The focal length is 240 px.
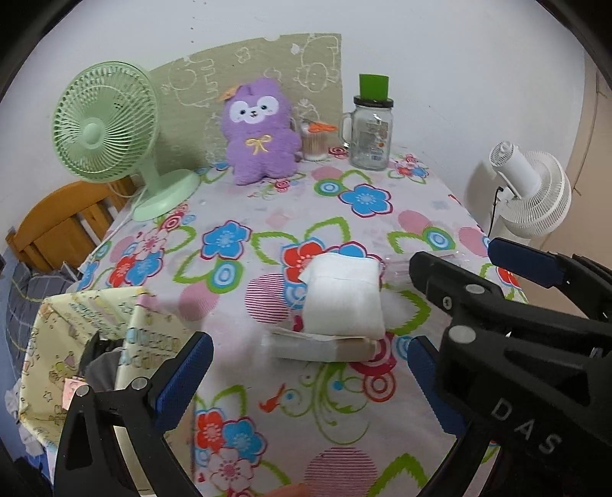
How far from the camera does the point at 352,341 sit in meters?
0.185

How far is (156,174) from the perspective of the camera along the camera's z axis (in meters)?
0.386

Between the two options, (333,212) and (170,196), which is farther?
(170,196)

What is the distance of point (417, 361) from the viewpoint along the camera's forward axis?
89 mm

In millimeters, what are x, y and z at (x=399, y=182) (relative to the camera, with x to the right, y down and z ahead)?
(166, -154, 389)

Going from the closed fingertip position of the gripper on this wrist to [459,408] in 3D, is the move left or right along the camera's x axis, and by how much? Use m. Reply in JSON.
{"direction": "right", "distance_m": 0.042}

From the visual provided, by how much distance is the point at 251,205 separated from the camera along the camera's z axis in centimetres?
36.7

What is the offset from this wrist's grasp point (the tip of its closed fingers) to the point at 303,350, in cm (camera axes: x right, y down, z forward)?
(-0.4, 3.5, 5.8)

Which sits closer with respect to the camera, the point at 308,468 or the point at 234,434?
the point at 308,468

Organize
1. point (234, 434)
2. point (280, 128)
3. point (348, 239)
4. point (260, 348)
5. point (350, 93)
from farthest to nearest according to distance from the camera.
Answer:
point (350, 93), point (280, 128), point (348, 239), point (260, 348), point (234, 434)

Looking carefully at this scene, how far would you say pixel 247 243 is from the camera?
30.4cm

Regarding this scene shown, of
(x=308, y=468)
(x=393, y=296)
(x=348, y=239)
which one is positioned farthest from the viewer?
(x=348, y=239)

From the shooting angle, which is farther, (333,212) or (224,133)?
(224,133)

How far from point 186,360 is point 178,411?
2.2cm

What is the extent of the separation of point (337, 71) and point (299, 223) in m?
0.370

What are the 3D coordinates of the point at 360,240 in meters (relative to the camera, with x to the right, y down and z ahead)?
(0.067, -0.035, 0.297)

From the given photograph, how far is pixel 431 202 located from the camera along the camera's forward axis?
1.137 feet

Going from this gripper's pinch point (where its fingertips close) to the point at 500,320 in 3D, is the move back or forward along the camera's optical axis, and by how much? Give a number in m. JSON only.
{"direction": "back", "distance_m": 0.081}

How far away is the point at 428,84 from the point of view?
387 mm

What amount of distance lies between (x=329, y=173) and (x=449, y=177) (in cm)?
45.1

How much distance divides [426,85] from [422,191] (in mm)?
319

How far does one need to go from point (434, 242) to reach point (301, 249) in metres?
0.180

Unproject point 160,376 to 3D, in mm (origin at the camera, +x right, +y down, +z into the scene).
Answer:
(-56, 41, 69)

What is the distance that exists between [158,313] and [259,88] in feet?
1.453

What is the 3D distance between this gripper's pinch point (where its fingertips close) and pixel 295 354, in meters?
0.072

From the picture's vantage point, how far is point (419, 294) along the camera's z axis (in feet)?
0.777

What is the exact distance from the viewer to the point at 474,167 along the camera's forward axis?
22.47 inches
